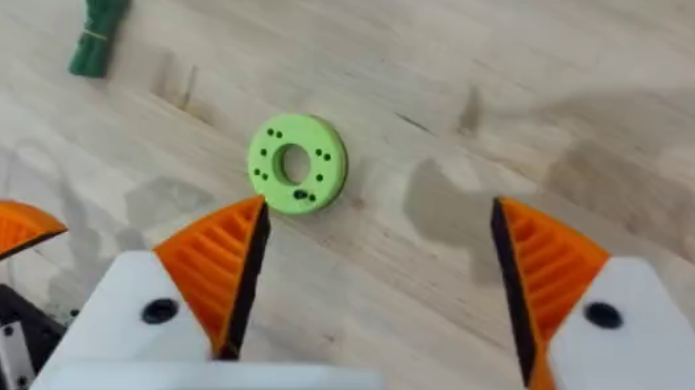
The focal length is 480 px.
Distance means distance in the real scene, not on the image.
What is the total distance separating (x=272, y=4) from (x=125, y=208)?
0.845 feet

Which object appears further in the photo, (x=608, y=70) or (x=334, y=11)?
(x=334, y=11)

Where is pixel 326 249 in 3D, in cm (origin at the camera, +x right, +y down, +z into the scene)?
(-1.9, 5.0, 44.2)

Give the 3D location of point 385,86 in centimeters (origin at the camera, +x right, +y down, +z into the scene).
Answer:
(3.3, -9.3, 40.9)

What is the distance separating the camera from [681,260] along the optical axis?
0.352m

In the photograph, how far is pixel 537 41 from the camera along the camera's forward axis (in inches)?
14.46

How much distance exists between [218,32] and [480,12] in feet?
0.786

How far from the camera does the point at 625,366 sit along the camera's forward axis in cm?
12.7

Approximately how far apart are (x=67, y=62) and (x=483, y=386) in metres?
0.519

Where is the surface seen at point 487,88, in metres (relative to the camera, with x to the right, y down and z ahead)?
(0.113, -0.086, 0.383)

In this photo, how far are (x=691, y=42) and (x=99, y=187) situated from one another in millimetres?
549

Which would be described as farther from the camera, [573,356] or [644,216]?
[644,216]

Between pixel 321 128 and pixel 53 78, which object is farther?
pixel 53 78

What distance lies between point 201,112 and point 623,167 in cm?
37.2

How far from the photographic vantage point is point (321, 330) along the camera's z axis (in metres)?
0.452

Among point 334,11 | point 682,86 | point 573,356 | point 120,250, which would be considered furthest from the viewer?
point 120,250

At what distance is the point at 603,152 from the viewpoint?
36.1 cm

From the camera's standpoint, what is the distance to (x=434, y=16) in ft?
1.280

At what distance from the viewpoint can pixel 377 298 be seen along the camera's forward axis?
43.2cm

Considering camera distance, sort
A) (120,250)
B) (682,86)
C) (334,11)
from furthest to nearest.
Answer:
(120,250)
(334,11)
(682,86)

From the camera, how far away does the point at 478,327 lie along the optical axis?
0.405m

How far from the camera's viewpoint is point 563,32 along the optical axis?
1.184 ft

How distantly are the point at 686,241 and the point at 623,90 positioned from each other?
0.401 feet
